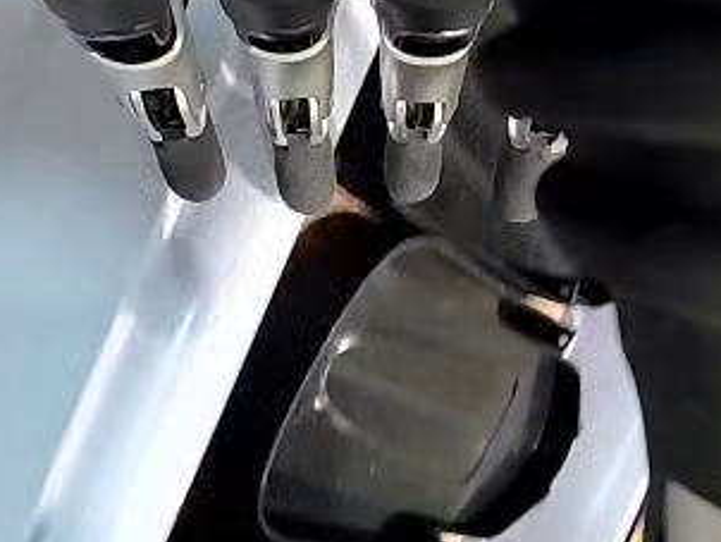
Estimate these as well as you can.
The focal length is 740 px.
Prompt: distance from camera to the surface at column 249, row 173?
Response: 19.6 cm

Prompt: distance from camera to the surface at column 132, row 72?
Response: 13.3 cm

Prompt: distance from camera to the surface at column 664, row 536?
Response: 7.1 cm

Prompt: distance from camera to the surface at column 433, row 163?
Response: 18.2 cm

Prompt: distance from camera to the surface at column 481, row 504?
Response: 44.9 cm

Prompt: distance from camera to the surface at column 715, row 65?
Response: 5.1 cm

